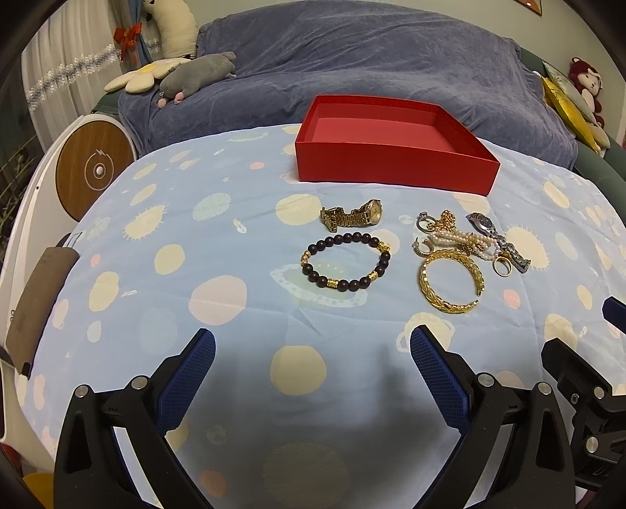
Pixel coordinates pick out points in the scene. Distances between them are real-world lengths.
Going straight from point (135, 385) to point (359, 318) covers 14 centimetres.
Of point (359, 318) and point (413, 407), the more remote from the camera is point (359, 318).
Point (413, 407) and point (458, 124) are 39 centimetres apart.
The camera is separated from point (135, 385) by 6 centimetres.
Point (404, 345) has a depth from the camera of 15 centimetres.
